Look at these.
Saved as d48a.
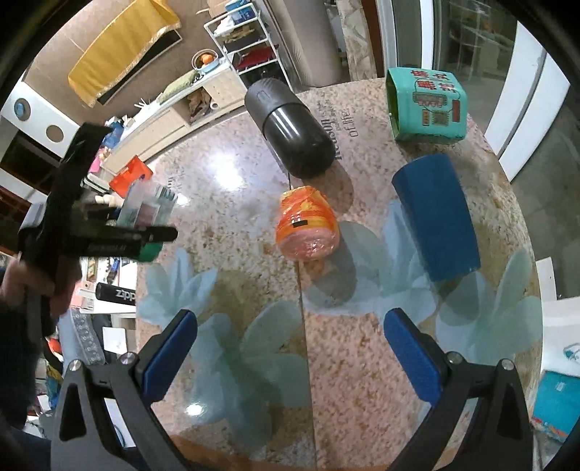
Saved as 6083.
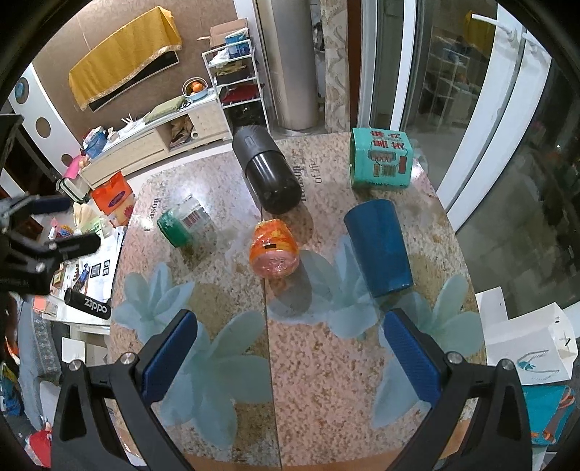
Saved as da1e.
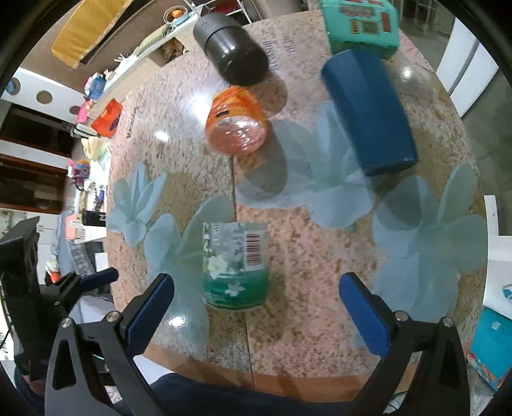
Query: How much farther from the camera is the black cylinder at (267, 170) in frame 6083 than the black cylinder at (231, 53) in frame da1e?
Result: 0.146 m
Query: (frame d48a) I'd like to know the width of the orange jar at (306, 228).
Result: approx. 0.059 m
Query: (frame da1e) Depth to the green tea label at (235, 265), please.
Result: approx. 0.152 m
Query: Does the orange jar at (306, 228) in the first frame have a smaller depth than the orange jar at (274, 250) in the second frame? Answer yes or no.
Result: yes
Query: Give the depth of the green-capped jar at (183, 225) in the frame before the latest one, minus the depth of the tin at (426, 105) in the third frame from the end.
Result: 0.142 m
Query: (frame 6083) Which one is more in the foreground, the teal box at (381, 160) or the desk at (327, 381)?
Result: the desk
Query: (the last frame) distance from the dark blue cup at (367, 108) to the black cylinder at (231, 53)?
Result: approx. 0.170 m
